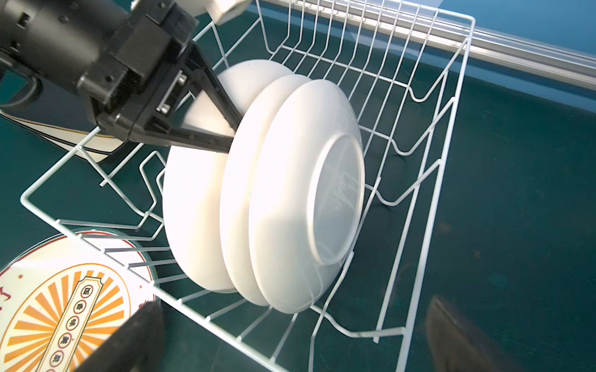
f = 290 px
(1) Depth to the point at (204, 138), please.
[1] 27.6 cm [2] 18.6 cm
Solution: [2]
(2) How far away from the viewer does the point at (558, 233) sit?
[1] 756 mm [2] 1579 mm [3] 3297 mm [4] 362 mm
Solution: [4]
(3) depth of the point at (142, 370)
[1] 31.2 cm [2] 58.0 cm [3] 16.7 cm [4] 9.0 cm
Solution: [4]
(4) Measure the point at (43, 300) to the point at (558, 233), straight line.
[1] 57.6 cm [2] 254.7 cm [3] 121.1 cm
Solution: [1]
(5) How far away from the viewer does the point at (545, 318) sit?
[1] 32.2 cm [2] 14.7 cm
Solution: [1]
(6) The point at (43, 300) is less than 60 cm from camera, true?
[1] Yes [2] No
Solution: [1]
